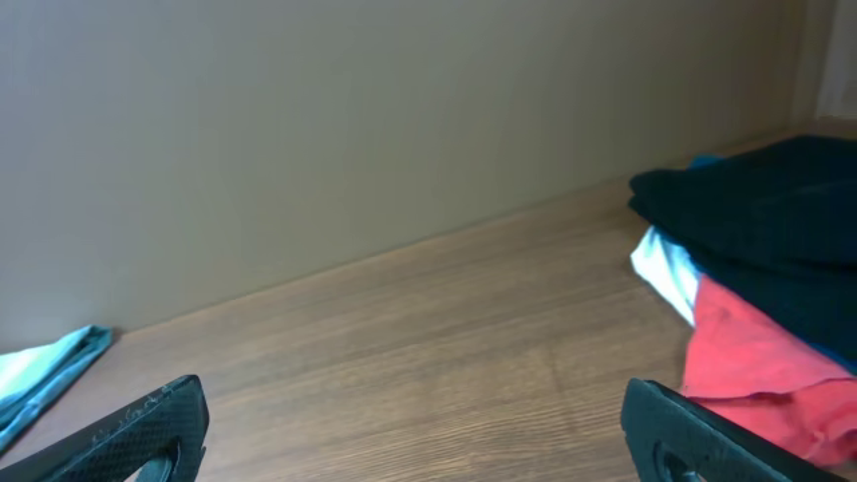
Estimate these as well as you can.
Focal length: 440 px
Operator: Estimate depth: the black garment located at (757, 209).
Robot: Estimated at 39.6 centimeters.
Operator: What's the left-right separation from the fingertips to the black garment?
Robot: Close to 30.4 centimeters right.
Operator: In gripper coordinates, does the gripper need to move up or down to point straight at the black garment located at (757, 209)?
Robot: You'd move down.
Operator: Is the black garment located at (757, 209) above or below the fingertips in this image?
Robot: The black garment located at (757, 209) appears above the fingertips in the image.
